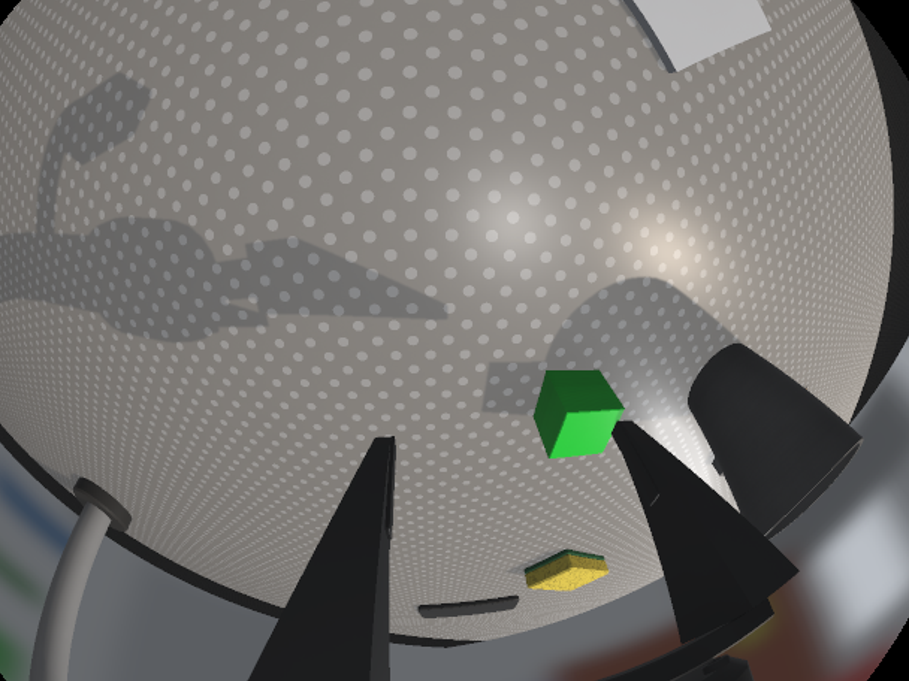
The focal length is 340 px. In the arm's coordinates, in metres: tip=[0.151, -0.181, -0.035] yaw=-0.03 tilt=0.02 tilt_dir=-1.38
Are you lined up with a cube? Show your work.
Cube: at (576, 412)
Going straight down, the gripper lands at: (483, 338)
Gap right in the picture ≈ 0.038 m
Gap up in the picture ≈ -0.019 m
Picture right, in the arm's axes = (cos(yaw), sin(yaw)) = (cos(-0.03), sin(-0.03)) = (1.000, -0.030)
Picture up, in the arm's axes = (-sin(yaw), cos(yaw)) = (0.030, 1.000)
Move = gap right × picture right + gap up × picture up = 0.038 × (1.000, -0.030) + (-0.019) × (0.030, 1.000) = (0.037, -0.020) m
New position = tip + move = (0.151, -0.181) + (0.037, -0.020) = (0.188, -0.201) m
Length of the move = √(0.037² + (-0.020)²) = 0.042 m
Lined up (within 0.02 m)? 0.042 ≥ 0.02, so no
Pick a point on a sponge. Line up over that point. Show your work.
Sponge: at (565, 571)
Going straight down, the gripper lands at: (483, 338)
Gap right in the picture ≈ 0.110 m
Gap up in the picture ≈ -0.260 m
Picture right, in the arm's axes = (cos(yaw), sin(yaw)) = (cos(-0.03), sin(-0.03)) = (1.000, -0.030)
Picture up, in the arm's axes = (-sin(yaw), cos(yaw)) = (0.030, 1.000)
Move = gap right × picture right + gap up × picture up = 0.110 × (1.000, -0.030) + (-0.260) × (0.030, 1.000) = (0.102, -0.263) m
New position = tip + move = (0.151, -0.181) + (0.102, -0.263) = (0.253, -0.444) m
Length of the move = √(0.102² + (-0.263)²) = 0.282 m
Lined up to begin with (within 0.02 m)? 0.282 ≥ 0.02, so no
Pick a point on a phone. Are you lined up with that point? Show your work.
Phone: at (468, 607)
Going straight down, the gripper lands at: (483, 338)
Gap right in the picture ≈ 0.025 m (as if seen from straight overhead; perspective puts the point's pixel left of the landing spot)
Gap up in the picture ≈ -0.427 m
Picture right, in the arm's axes = (cos(yaw), sin(yaw)) = (cos(-0.03), sin(-0.03)) = (1.000, -0.030)
Picture up, in the arm's axes = (-sin(yaw), cos(yaw)) = (0.030, 1.000)
Move = gap right × picture right + gap up × picture up = 0.025 × (1.000, -0.030) + (-0.427) × (0.030, 1.000) = (0.012, -0.428) m
New position = tip + move = (0.151, -0.181) + (0.012, -0.428) = (0.163, -0.609) m
Length of the move = √(0.012² + (-0.428)²) = 0.428 m
Lined up (within 0.02 m)? 0.428 ≥ 0.02, so no
